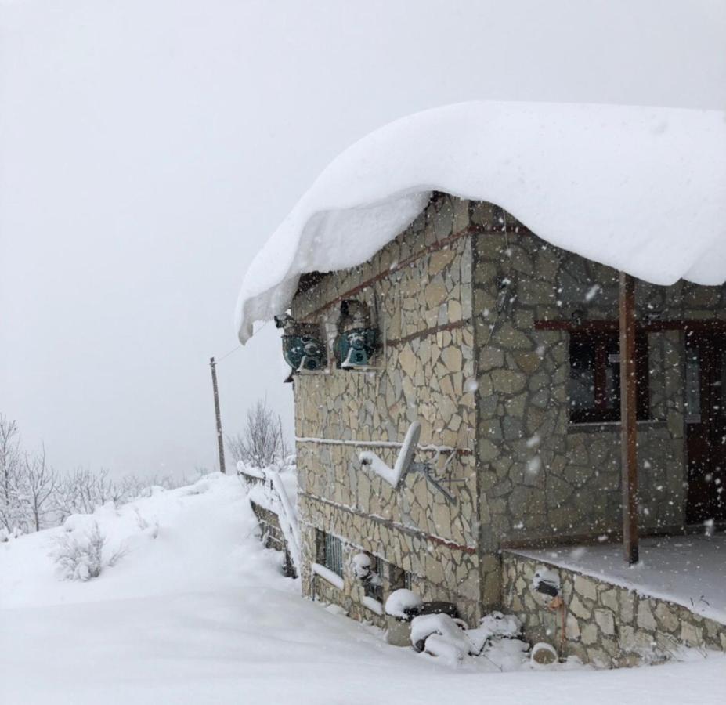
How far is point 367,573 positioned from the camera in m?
9.55

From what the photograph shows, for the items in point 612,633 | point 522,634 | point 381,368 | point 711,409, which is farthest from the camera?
point 381,368

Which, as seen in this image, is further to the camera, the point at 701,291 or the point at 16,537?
the point at 16,537

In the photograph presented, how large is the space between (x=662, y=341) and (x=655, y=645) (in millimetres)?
3242

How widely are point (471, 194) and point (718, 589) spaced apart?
3279mm

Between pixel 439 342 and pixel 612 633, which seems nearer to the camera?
pixel 612 633

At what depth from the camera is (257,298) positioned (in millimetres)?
10797

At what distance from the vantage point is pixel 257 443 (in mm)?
37688

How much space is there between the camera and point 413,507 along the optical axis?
8.14 m

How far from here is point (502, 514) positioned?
6773 millimetres

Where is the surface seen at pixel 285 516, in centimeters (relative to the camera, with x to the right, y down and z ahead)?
(-150, 318, 1473)

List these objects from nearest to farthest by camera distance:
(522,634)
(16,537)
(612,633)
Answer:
(612,633) < (522,634) < (16,537)

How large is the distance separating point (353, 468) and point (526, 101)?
5.19m

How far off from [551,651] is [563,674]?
6.56 ft

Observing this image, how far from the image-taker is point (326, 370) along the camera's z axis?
1105 cm

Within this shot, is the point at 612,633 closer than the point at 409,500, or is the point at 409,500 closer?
the point at 612,633

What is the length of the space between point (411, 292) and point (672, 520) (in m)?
3.40

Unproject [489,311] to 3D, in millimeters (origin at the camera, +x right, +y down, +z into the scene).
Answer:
(1127, -365, 6746)

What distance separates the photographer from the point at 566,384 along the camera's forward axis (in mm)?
6988

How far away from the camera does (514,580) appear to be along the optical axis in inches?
257

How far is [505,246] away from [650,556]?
2879 millimetres

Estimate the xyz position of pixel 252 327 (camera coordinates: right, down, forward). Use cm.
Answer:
(-172, -39, 1185)

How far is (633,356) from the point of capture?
5.71 meters
